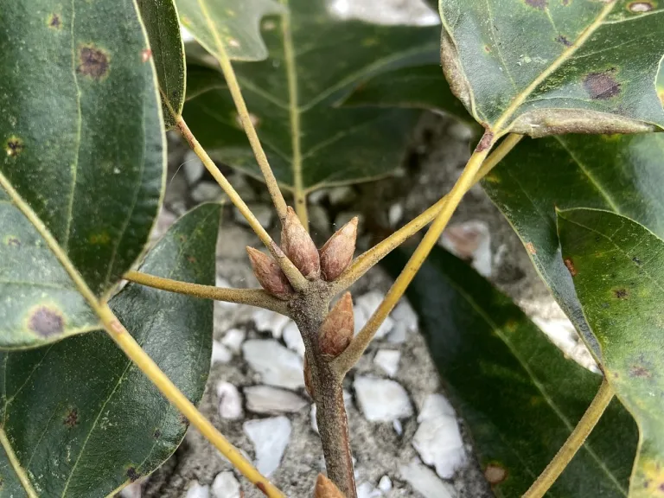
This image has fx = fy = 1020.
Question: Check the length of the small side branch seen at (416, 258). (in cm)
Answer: In real life, the small side branch seen at (416, 258) is about 2.6 cm long.

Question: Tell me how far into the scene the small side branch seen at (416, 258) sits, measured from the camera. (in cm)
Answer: The camera is separated from the small side branch seen at (416, 258) by 9.4 cm.

